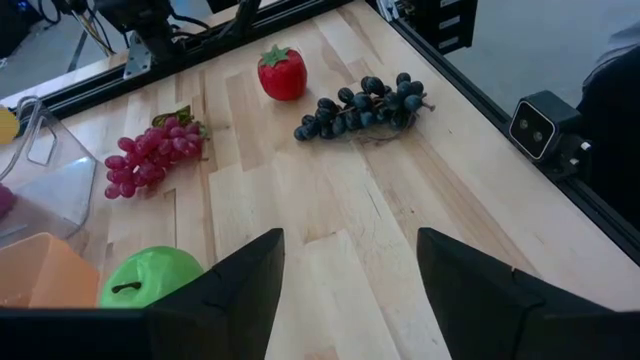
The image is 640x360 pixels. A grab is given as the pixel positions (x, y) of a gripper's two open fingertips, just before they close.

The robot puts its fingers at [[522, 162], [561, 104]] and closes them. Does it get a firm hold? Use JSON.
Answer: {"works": true}

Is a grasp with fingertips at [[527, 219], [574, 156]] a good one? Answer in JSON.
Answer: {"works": false, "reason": "finger_hits_object"}

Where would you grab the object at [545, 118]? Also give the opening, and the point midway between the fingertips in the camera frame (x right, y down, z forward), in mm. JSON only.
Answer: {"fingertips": [[506, 115], [602, 162]], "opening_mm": 87, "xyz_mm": [204, -41, 288]}

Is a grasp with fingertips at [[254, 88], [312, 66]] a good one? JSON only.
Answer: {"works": true}

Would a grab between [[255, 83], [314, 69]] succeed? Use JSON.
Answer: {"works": true}

